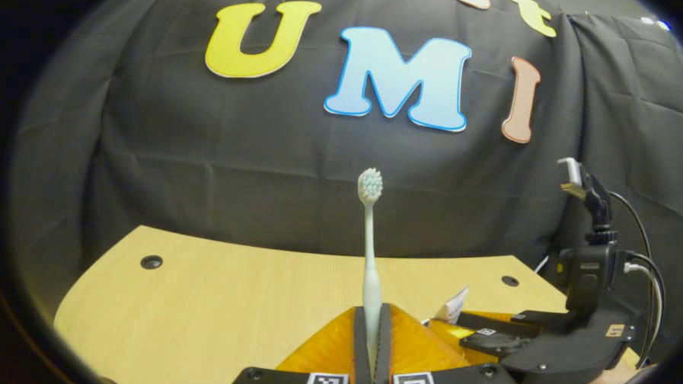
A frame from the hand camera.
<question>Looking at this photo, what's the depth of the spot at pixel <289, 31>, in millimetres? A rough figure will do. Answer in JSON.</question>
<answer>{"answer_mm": 589}</answer>
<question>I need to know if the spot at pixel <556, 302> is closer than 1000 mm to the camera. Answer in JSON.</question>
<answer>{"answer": true}</answer>
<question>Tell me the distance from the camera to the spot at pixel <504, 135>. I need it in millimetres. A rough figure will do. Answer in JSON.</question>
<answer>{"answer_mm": 654}</answer>
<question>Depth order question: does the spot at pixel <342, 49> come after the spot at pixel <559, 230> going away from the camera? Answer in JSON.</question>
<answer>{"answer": false}</answer>
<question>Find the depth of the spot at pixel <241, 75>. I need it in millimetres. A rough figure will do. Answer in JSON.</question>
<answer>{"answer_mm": 616}</answer>
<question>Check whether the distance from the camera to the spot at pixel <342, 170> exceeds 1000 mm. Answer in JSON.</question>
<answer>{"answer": false}</answer>
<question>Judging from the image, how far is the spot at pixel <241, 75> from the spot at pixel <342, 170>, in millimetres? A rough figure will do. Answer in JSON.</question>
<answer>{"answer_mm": 460}</answer>
